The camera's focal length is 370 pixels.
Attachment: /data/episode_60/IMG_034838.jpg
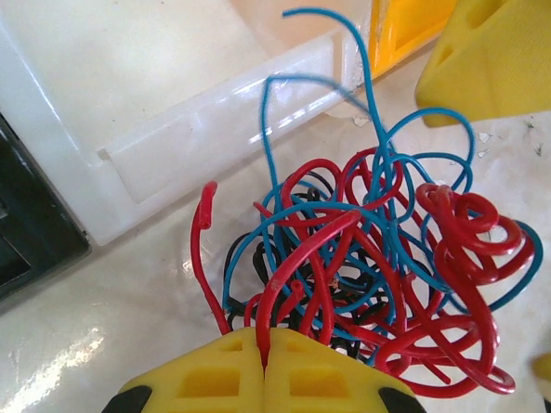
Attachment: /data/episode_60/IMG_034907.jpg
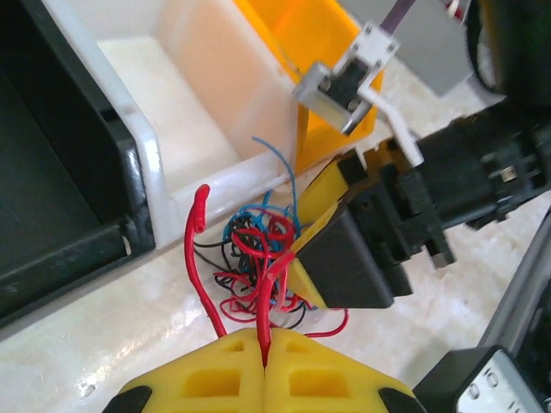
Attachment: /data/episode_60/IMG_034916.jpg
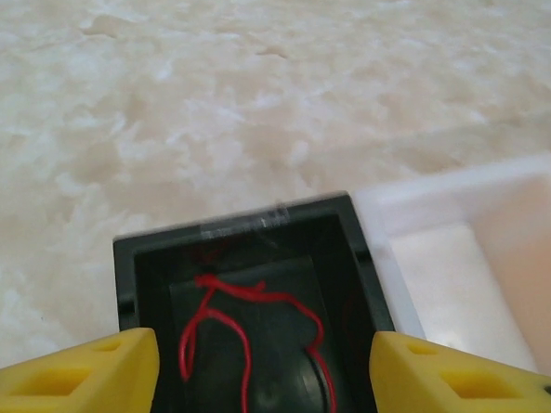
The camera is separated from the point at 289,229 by 7.6 inches.
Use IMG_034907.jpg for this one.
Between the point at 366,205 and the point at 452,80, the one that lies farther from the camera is the point at 452,80.
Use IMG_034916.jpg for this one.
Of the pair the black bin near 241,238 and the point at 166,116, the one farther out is the point at 166,116.
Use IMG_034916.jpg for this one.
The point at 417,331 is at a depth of 6.4 inches.
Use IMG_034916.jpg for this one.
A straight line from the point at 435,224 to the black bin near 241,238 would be 5.9 inches long.
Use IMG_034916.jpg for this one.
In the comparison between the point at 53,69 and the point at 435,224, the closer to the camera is the point at 435,224.
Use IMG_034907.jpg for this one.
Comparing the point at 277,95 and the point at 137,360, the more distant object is the point at 277,95.
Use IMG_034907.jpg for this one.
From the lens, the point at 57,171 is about 8.5 inches away.
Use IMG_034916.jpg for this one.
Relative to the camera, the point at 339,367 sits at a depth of 8.8 inches.
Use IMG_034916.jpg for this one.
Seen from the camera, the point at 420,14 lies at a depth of 14.2 inches.
